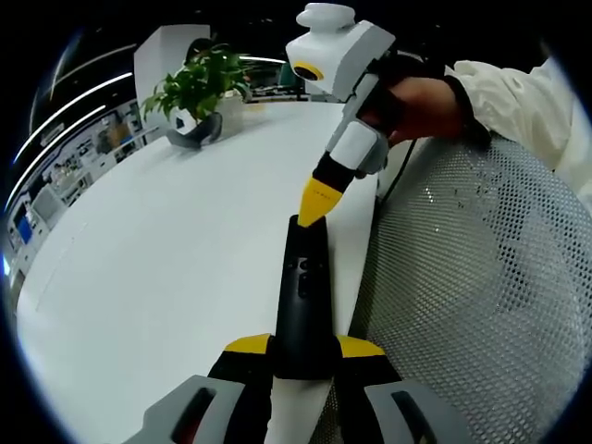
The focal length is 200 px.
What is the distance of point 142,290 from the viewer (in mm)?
144

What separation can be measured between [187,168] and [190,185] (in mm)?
98

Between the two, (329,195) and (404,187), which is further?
(404,187)

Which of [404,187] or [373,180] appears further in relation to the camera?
[373,180]

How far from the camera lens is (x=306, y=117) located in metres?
0.645

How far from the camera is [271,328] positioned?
13.0cm

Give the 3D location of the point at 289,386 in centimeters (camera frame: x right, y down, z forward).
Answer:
(-1.0, 9.6, 9.8)

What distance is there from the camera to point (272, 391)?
95 millimetres

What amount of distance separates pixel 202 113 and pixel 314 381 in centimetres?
65.2

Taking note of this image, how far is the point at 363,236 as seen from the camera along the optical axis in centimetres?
19.1

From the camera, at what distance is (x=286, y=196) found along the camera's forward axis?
0.818 ft

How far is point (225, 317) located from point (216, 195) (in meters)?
0.187

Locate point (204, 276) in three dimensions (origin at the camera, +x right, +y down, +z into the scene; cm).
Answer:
(-9.4, 3.7, 16.3)

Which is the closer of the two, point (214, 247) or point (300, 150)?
point (214, 247)

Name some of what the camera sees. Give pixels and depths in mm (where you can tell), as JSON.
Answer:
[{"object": "black remote", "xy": [304, 294], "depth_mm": 123}, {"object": "potted plant", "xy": [197, 90], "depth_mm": 372}, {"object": "mesh chair", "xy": [472, 287]}]

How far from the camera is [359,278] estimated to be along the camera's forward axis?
0.157 m

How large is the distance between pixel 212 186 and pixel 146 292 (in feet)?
0.636

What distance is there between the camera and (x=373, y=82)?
3.58 inches
